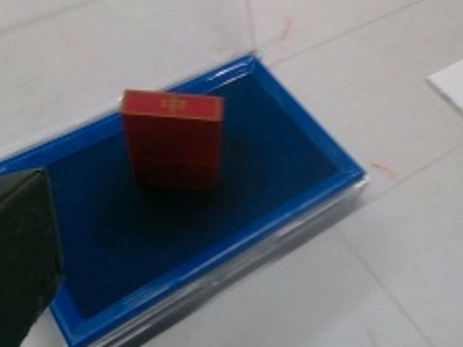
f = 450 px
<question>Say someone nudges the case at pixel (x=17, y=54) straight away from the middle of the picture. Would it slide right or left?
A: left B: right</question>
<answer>A</answer>
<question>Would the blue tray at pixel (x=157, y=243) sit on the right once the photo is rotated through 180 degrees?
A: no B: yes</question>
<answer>B</answer>
